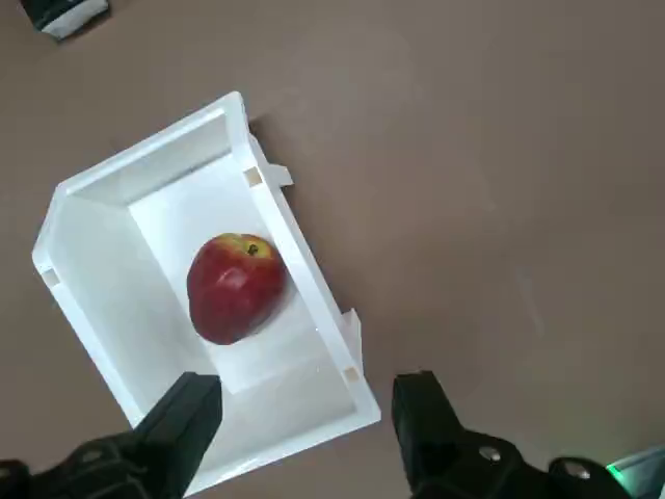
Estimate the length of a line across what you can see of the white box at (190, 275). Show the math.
Actual span ≈ 23.7 cm
Edges: (125, 151), (286, 455)
Apparent span = √((286 - 125)² + (455 - 151)²) = 344 px
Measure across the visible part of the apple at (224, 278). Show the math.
Actual span ≈ 7.1 cm
Edges: (198, 253), (265, 319)
Apparent span = √((265 - 198)² + (319 - 253)²) = 94 px
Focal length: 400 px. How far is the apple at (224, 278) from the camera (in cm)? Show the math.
Depth = focal length × actual span / apparent span = 400 × 7.1 / 94 = 30.2 cm
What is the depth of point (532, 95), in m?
0.32
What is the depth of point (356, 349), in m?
0.28
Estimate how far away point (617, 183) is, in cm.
33.0
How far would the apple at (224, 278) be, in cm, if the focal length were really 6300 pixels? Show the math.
Depth = focal length × actual span / apparent span = 6300 × 7.1 / 94 = 475.9 cm
